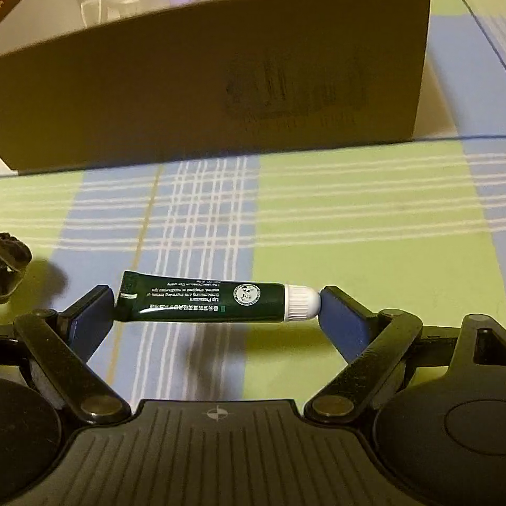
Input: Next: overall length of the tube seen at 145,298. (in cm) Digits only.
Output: 7.0
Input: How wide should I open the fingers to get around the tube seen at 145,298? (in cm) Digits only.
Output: 1.5
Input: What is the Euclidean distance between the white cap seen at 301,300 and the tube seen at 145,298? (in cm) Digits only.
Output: 5.4
